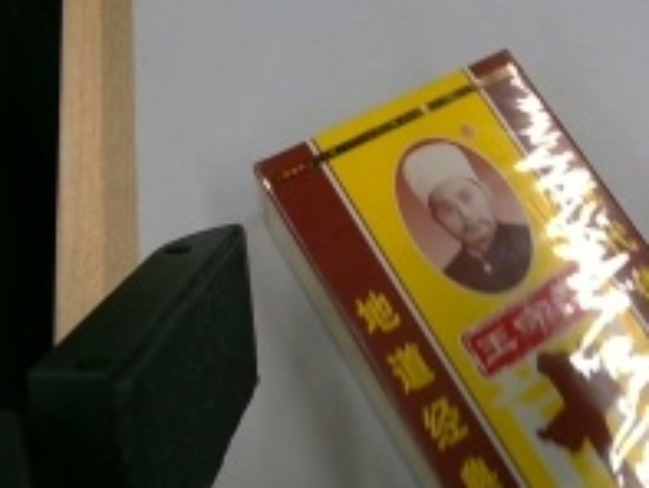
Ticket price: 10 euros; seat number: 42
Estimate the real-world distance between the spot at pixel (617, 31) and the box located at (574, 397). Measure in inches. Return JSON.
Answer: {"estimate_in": 4.0}
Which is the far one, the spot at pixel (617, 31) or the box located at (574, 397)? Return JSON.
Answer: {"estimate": "spot at pixel (617, 31)"}
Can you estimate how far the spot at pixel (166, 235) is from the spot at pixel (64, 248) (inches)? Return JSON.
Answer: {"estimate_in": 1.2}
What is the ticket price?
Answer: The ticket price is 10 euros.
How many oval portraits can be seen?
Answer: Just one
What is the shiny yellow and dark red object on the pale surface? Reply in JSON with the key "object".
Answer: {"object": "a plastic-wrapped packet"}
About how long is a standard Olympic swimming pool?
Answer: A standard Olympic swimming pool is 50 metres long.
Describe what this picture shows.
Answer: A shiny yellow and dark red packet with Chinese writing and a portrait of a man in a white hat lies on a pale surface with a wooden edge, next to a dark gripper finger.
